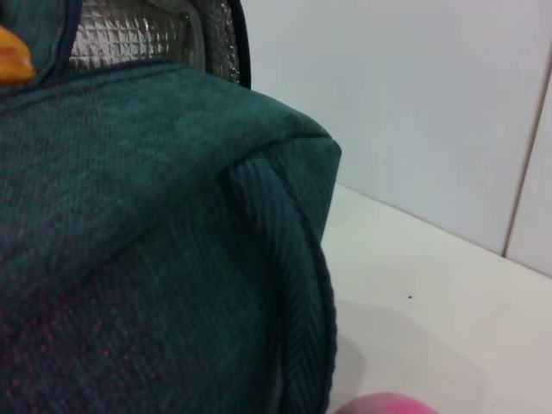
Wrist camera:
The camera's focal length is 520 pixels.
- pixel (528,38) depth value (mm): 270
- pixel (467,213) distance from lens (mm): 348
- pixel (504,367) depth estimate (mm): 266
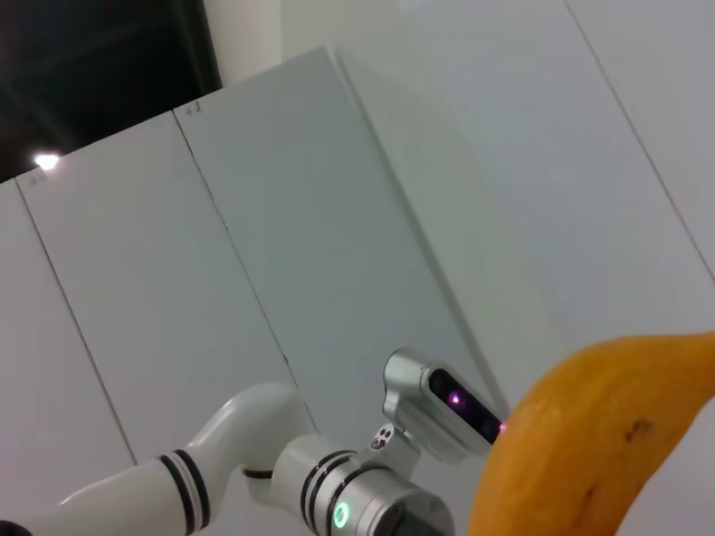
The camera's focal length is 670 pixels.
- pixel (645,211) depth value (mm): 607
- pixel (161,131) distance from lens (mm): 1431
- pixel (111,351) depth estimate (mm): 1407
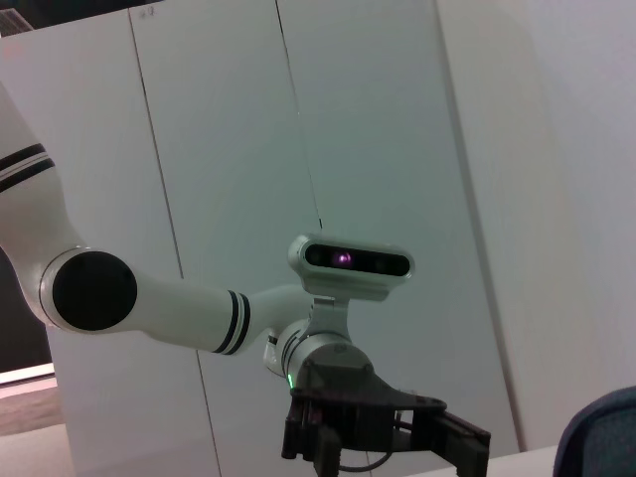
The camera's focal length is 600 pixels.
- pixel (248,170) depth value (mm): 1468
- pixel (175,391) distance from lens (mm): 1490
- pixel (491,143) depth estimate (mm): 1231
